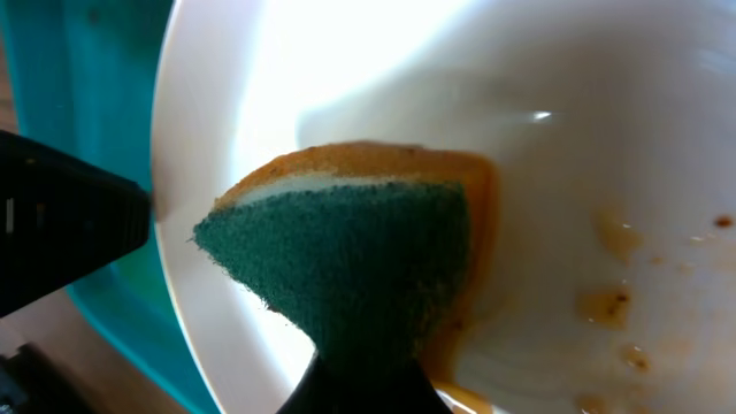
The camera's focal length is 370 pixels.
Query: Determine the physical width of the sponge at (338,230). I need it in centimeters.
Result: 4.5 centimeters
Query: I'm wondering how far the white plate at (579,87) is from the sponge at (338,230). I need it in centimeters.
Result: 5.0 centimeters
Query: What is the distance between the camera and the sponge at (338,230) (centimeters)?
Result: 6.1 centimeters
